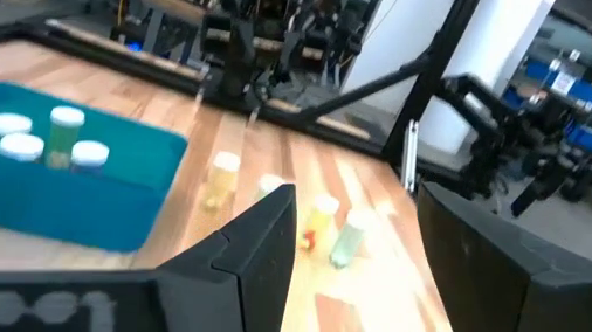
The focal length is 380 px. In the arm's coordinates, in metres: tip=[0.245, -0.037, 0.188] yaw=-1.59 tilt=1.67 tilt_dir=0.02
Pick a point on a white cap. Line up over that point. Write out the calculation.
White cap: at (21, 146)
Spot straight below the gripper: below the picture
Offset right in the picture ≈ -0.213 m
Offset up in the picture ≈ 0.175 m
Picture right, in the arm's axes = (cos(yaw), sin(yaw)) = (cos(-1.59), sin(-1.59)) = (-0.019, -1.000)
Picture up, in the arm's axes = (-sin(yaw), cos(yaw)) = (1.000, -0.019)
Move = offset right × picture right + offset up × picture up = -0.213 × (-0.019, -1.000) + 0.175 × (1.000, -0.019) = (0.179, 0.210) m
Target = tip + move = (0.245, -0.037) + (0.179, 0.210) = (0.424, 0.173) m
Distance to move = √(0.179² + 0.210²) = 0.276 m
Lined up before moving (within 0.02 m)? 0.276 ≥ 0.02, so no
